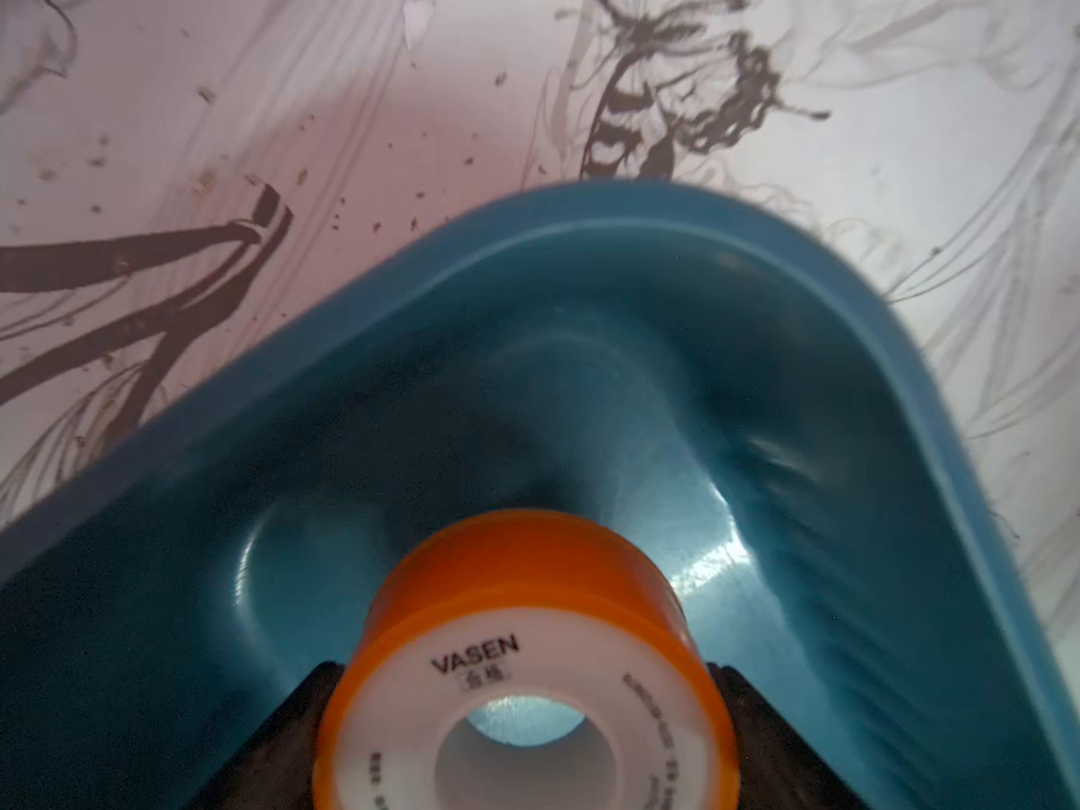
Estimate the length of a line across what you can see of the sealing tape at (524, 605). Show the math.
Real size: about 5.5 cm
Edge pixels: (338, 684), (713, 684)
Apparent size = 713 - 338 = 375 px
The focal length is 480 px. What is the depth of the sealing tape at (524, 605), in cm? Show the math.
Depth = focal length * real size / apparent size = 480 * 5.5 / 375 = 7.0 cm
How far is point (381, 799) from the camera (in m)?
0.072
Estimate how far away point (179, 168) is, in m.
0.112
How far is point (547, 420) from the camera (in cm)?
12.6
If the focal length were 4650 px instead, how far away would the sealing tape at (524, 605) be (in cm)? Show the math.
Depth = focal length * real size / apparent size = 4650 * 5.5 / 375 = 68.2 cm
